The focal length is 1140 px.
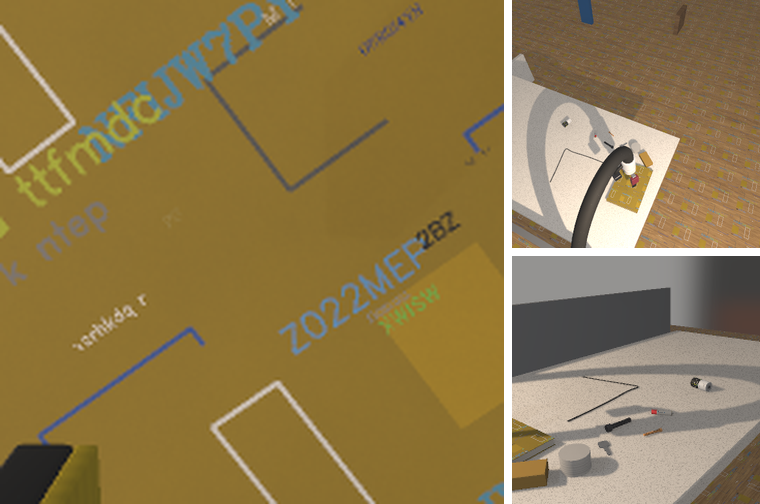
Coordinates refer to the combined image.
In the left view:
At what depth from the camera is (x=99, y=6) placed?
0.518ft

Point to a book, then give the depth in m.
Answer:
(348,197), 0.160 m

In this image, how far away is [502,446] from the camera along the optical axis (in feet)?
0.55

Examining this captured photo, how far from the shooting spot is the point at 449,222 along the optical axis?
15.9cm

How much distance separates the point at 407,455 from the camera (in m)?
0.17
